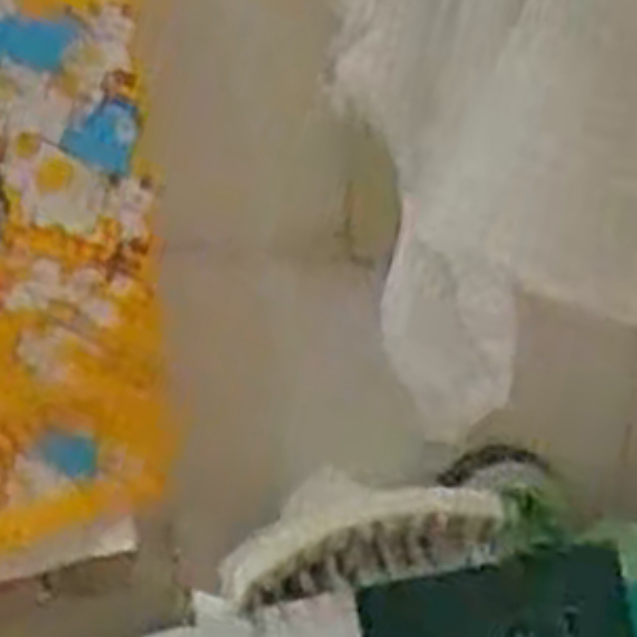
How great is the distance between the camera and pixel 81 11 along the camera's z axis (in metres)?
0.58

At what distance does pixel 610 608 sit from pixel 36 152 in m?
0.29

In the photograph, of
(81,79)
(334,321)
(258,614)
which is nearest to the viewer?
(81,79)

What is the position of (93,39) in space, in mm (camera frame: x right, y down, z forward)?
(-80, -99, 581)

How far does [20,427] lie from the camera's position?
24.37 inches

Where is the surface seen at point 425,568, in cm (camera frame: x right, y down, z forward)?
(4.1, 9.7, 66.5)

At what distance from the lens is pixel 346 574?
2.184 feet

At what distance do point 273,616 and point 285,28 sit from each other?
0.23 meters

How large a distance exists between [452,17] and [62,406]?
0.20 m

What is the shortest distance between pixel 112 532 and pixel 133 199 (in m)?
0.15

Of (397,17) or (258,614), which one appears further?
(258,614)

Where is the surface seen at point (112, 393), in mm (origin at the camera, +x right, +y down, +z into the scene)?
(-78, 28, 626)

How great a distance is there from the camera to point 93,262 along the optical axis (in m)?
0.61

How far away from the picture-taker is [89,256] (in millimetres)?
607

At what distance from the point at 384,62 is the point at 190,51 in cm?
8.9

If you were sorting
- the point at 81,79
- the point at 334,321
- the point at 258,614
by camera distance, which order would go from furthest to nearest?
the point at 334,321, the point at 258,614, the point at 81,79

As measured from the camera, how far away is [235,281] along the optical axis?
2.416ft

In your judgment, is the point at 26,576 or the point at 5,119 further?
the point at 26,576

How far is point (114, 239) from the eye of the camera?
0.60 metres

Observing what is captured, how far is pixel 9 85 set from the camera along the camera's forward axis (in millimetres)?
579

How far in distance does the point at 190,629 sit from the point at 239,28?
0.23 meters

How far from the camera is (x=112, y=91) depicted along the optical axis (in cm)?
58.6

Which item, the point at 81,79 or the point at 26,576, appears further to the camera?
the point at 26,576
